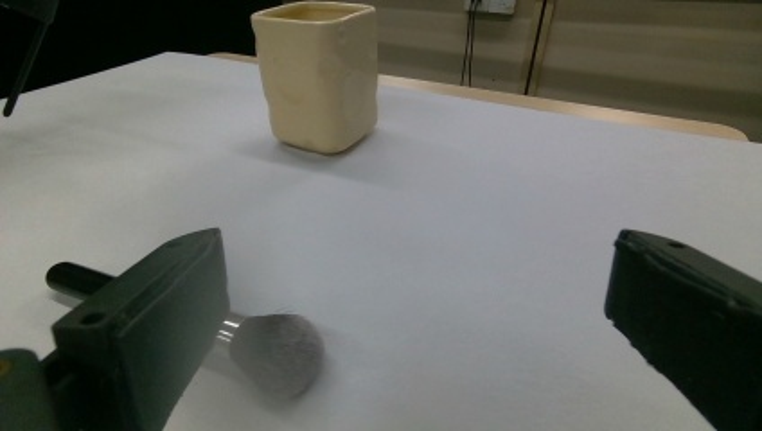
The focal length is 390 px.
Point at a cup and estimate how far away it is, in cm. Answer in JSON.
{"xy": [315, 76], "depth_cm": 29.4}
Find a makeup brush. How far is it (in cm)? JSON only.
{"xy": [270, 351], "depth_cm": 15.6}
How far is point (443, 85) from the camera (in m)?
0.552
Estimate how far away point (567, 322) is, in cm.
19.7
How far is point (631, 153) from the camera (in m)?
0.340
